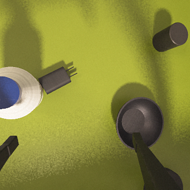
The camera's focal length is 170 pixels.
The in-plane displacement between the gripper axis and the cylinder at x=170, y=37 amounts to 15 centimetres right and 8 centimetres up.
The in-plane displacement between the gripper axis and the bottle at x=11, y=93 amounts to 6 centimetres left and 3 centimetres up.
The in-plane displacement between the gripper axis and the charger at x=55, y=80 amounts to 6 centimetres left and 1 centimetre up.
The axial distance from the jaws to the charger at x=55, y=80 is 16 centimetres.
